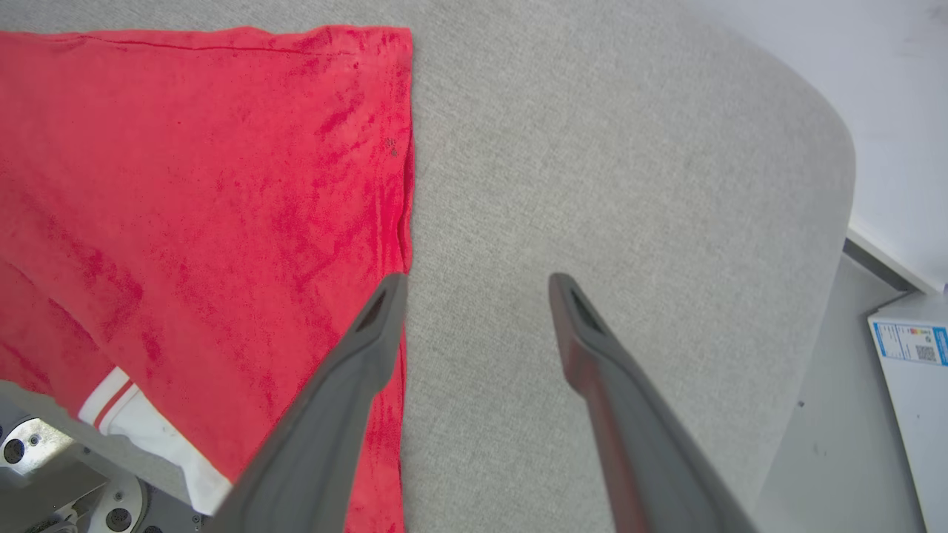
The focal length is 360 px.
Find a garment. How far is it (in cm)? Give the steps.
Pixel: (209, 152)
Opposite edges: (207, 32), (207, 460)
Span in pixels = 460 - 32 = 428 px
Physical span ~ 26.6 cm
Depth = focal length * physical span / span in pixels = 360 * 26.6 / 428 = 22.4 cm
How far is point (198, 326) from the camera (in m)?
0.214
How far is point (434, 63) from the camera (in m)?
0.244
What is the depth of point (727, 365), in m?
0.256
